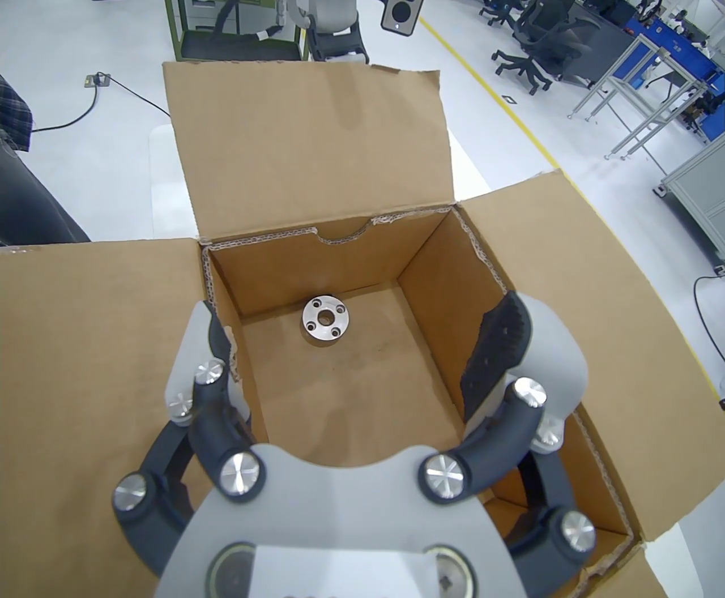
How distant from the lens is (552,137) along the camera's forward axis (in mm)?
2102

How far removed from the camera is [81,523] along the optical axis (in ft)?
0.363

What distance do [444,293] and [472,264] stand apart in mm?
60

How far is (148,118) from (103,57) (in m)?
0.636

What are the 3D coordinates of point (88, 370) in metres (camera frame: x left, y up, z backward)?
(0.133, -0.039, -0.136)

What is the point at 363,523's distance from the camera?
0.168 feet

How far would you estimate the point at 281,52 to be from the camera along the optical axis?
1444mm

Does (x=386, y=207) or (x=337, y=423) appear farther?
(x=337, y=423)

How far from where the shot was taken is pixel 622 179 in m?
2.114

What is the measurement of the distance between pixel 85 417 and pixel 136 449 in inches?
1.15

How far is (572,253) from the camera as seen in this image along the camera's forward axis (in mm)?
234

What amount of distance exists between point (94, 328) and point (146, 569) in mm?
121

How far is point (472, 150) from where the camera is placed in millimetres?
1736

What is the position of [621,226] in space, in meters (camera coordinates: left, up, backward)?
(-1.974, 0.483, -1.787)

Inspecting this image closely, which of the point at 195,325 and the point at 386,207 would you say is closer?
the point at 195,325

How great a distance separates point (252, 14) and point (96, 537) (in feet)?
7.008

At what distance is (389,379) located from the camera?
33.9 cm

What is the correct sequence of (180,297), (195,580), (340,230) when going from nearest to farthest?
(195,580) → (180,297) → (340,230)

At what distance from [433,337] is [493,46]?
391.2 cm

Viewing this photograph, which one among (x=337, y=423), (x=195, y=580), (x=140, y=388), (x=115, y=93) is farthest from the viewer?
(x=115, y=93)

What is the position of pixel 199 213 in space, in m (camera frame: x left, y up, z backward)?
(0.105, 0.057, -0.192)

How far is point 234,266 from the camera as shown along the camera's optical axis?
223 mm

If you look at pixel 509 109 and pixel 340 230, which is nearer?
pixel 340 230
